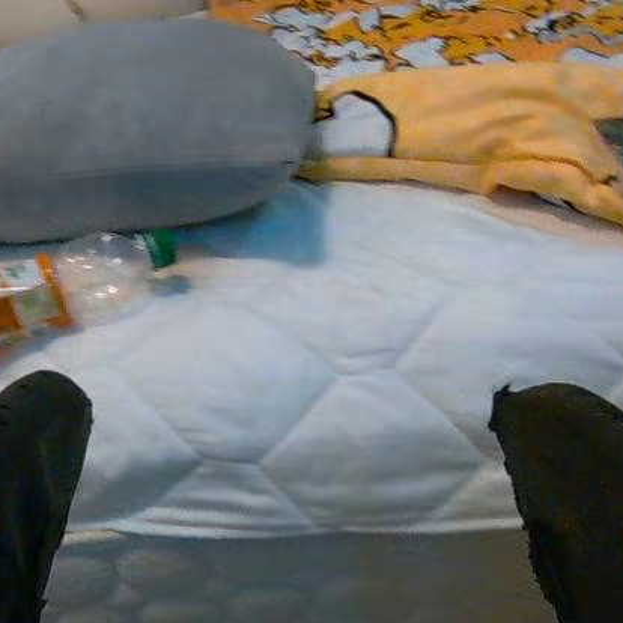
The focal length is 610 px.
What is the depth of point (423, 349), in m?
0.380
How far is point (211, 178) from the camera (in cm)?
40.9
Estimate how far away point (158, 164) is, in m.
0.411
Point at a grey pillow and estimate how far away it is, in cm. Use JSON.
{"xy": [136, 124], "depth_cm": 41.7}
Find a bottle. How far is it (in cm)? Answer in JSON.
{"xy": [95, 279], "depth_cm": 44.5}
